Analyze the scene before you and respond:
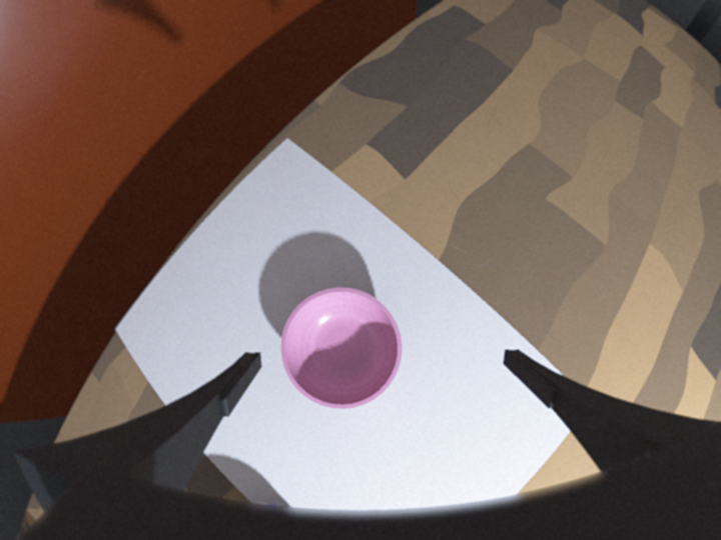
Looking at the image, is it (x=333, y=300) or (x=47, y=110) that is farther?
(x=47, y=110)

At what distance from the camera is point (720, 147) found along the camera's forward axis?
0.27 metres

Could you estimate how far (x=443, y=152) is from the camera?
29.1 centimetres

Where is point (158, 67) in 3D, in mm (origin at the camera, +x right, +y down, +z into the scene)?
(-326, -328, 415)

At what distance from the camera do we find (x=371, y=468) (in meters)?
0.24

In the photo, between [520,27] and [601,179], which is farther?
[520,27]

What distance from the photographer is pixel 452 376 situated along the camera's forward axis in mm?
248

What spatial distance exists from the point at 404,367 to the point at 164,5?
1.897 ft

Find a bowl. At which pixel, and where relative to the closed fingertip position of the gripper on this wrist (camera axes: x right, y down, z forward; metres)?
(340, 348), offset (-0.024, 0.027, 0.137)

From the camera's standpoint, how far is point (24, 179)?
32.1 centimetres

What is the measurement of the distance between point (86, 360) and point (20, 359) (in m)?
0.21

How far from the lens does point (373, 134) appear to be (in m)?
0.30

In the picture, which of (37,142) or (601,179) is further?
(37,142)

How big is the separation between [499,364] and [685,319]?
224 millimetres

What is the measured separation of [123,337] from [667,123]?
0.68m

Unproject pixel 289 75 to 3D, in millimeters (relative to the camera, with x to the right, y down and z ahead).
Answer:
(-161, -444, 679)

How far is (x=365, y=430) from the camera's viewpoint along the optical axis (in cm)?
24.5

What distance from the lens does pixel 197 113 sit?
21.79 inches
